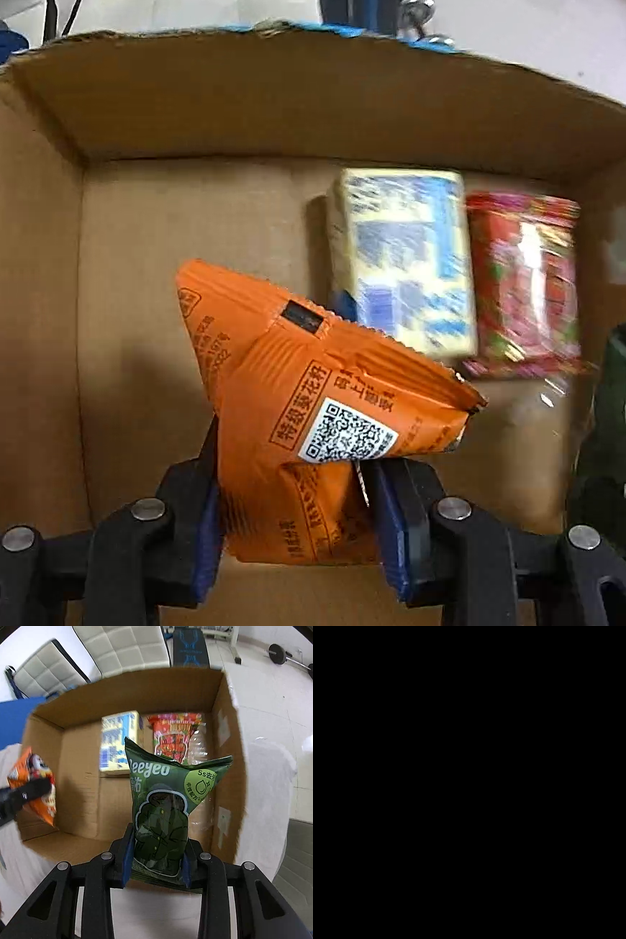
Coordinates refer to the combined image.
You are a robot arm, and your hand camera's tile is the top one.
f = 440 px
**Question:** how far away is the orange snack packet located at column 316, row 411 from the camera in this shot
Options: 14.1 centimeters | 25.3 centimeters | 7.9 centimeters
**Answer:** 7.9 centimeters

**Question:** Is the point at column 248, row 426 nearer than 20 centimeters to the camera or not?
Options: Yes | No
**Answer:** Yes

**Question:** Find the difference in distance from the camera, the point at column 575, row 36 versus the point at column 180, row 250.
Options: 303.1 centimeters | 463.2 centimeters | 129.8 centimeters | 198.3 centimeters
**Answer:** 129.8 centimeters

**Question:** How far does the camera sit from the point at column 336, row 517?
Options: 8.5 centimeters | 18.2 centimeters | 12.4 centimeters | 5.8 centimeters
**Answer:** 8.5 centimeters

**Question:** Not the pixel distance, the real one: how far is the point at column 336, row 517 from the orange snack packet located at column 316, row 411?
Options: 5.3 centimeters | 2.6 centimeters | 11.0 centimeters | 1.2 centimeters
**Answer:** 2.6 centimeters

